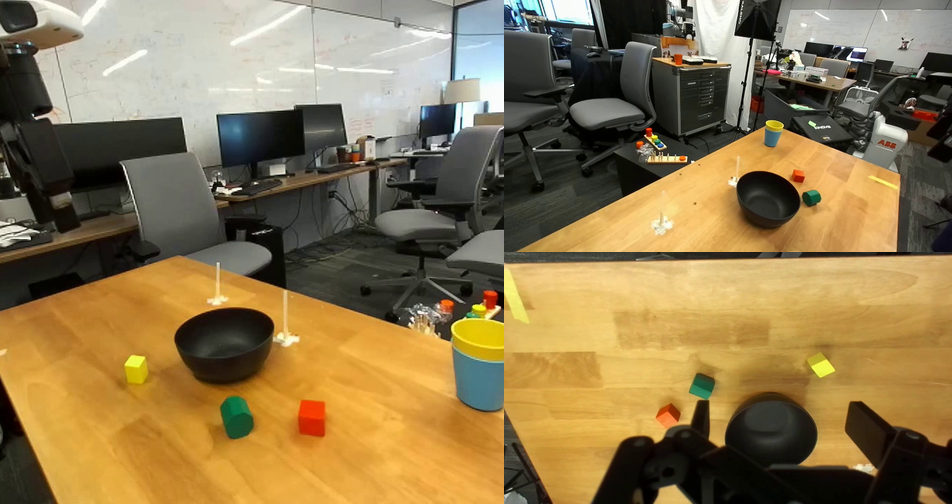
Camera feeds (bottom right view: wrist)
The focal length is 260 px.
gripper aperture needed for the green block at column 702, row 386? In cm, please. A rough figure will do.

4 centimetres or so.

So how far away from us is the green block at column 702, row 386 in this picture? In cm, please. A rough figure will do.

I'd estimate 46 centimetres.

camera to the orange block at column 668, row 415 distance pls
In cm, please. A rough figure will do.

Depth: 50 centimetres.

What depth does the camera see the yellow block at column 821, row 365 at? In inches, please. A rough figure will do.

Looks like 17 inches.

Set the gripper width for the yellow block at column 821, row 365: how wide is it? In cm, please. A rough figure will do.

roughly 3 centimetres

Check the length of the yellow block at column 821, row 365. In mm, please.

Around 43 millimetres long.

